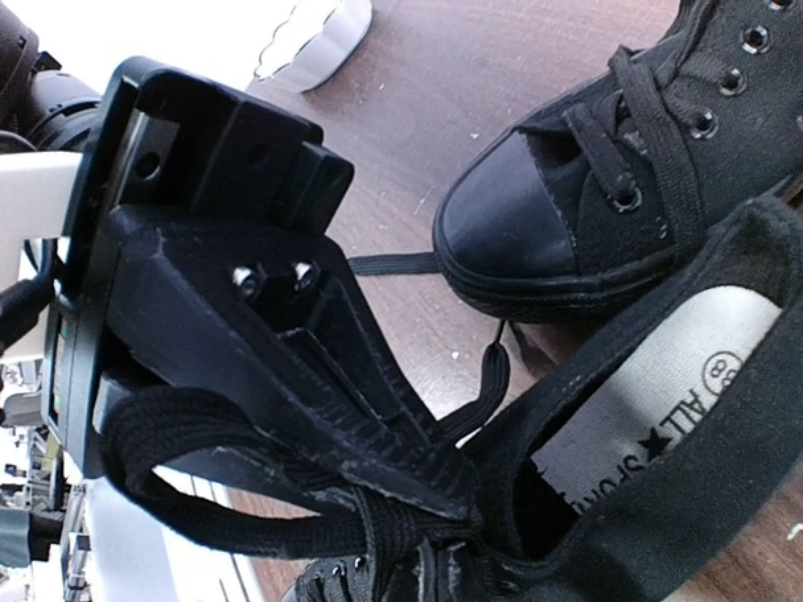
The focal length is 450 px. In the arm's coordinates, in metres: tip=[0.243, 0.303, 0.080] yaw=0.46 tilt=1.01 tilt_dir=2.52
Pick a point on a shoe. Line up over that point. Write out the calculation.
Shoe: at (629, 465)
Going straight down, the gripper lands at: (436, 553)
Offset right in the picture ≈ 0.034 m
Offset up in the picture ≈ 0.019 m
Picture right, in the arm's axes = (cos(yaw), sin(yaw)) = (cos(0.46), sin(0.46)) = (0.896, 0.444)
Picture up, in the arm's axes = (-sin(yaw), cos(yaw)) = (-0.444, 0.896)
Move = offset right * picture right + offset up * picture up = 0.034 * (0.896, 0.444) + 0.019 * (-0.444, 0.896) = (0.022, 0.032) m
Target = tip + move = (0.243, 0.303) + (0.022, 0.032) = (0.265, 0.335) m
Length of the move = sqrt(0.022^2 + 0.032^2) = 0.039 m
Already lined up (within 0.02 m)? 0.039 >= 0.02, so no
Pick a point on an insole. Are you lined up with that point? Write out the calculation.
Insole: at (647, 408)
Going straight down, the gripper lands at: (436, 553)
Offset right in the picture ≈ 0.041 m
Offset up in the picture ≈ 0.034 m
Picture right, in the arm's axes = (cos(yaw), sin(yaw)) = (cos(0.46), sin(0.46)) = (0.896, 0.444)
Picture up, in the arm's axes = (-sin(yaw), cos(yaw)) = (-0.444, 0.896)
Move = offset right * picture right + offset up * picture up = 0.041 * (0.896, 0.444) + 0.034 * (-0.444, 0.896) = (0.022, 0.049) m
Target = tip + move = (0.243, 0.303) + (0.022, 0.049) = (0.265, 0.352) m
Length of the move = sqrt(0.022^2 + 0.049^2) = 0.054 m
Lined up (within 0.02 m)? 0.054 >= 0.02, so no
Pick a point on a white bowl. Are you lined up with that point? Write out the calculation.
White bowl: at (321, 33)
Going straight down, the gripper lands at: (436, 553)
Offset right in the picture ≈ -0.122 m
Offset up in the picture ≈ 0.362 m
Picture right, in the arm's axes = (cos(yaw), sin(yaw)) = (cos(0.46), sin(0.46)) = (0.896, 0.444)
Picture up, in the arm's axes = (-sin(yaw), cos(yaw)) = (-0.444, 0.896)
Move = offset right * picture right + offset up * picture up = -0.122 * (0.896, 0.444) + 0.362 * (-0.444, 0.896) = (-0.270, 0.270) m
Target = tip + move = (0.243, 0.303) + (-0.270, 0.270) = (-0.027, 0.573) m
Length of the move = sqrt((-0.270)^2 + 0.270^2) = 0.382 m
Lined up (within 0.02 m)? 0.382 >= 0.02, so no
